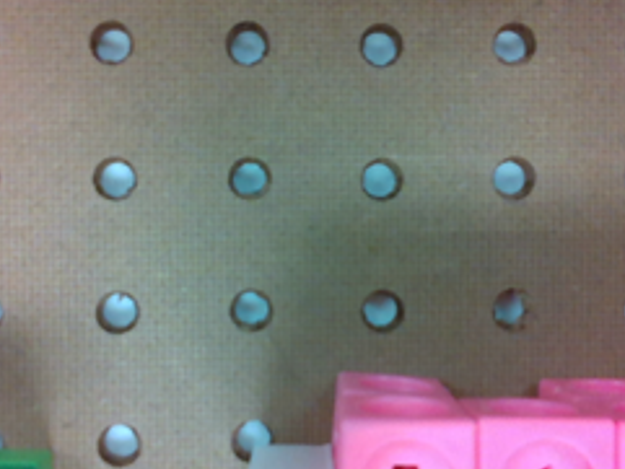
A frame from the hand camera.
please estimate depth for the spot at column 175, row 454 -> 15.1cm.
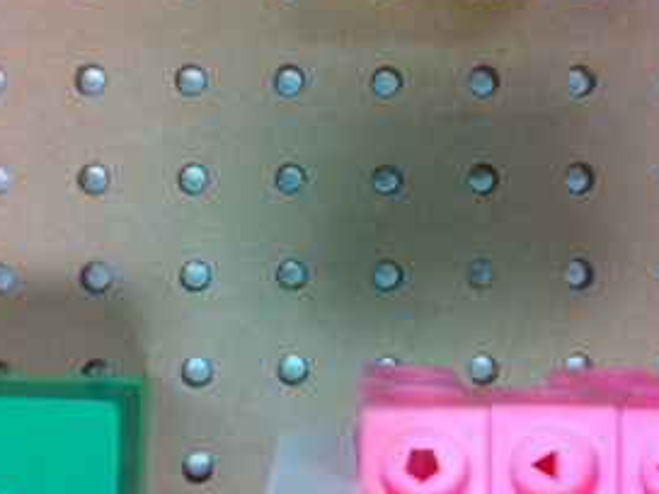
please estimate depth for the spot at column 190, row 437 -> 19.5cm.
